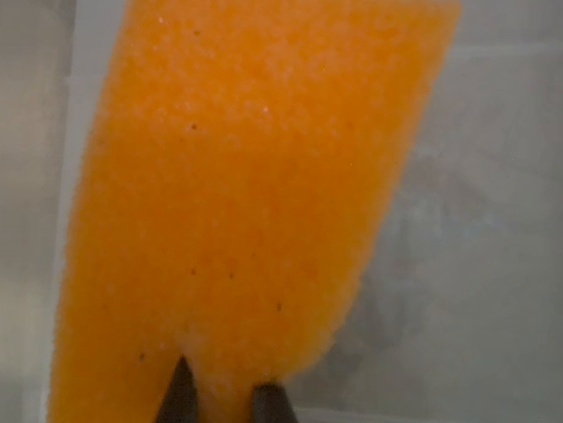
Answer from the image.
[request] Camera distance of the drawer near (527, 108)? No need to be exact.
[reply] About 11cm
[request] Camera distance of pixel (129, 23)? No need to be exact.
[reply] About 9cm
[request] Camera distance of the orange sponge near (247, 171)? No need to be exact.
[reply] About 9cm
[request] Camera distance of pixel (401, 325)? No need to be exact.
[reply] About 11cm
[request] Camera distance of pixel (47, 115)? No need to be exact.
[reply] About 12cm
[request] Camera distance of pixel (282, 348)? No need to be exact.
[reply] About 9cm
